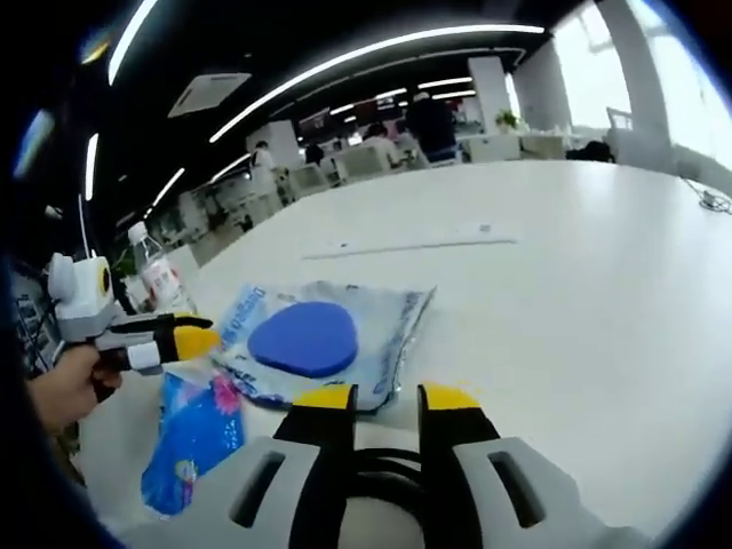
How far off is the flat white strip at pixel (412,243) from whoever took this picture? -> Its depth is about 30.1 cm.
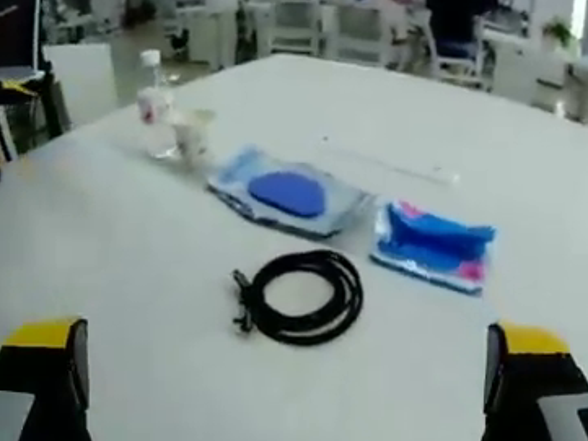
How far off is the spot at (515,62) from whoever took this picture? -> Its depth is about 226.9 cm.
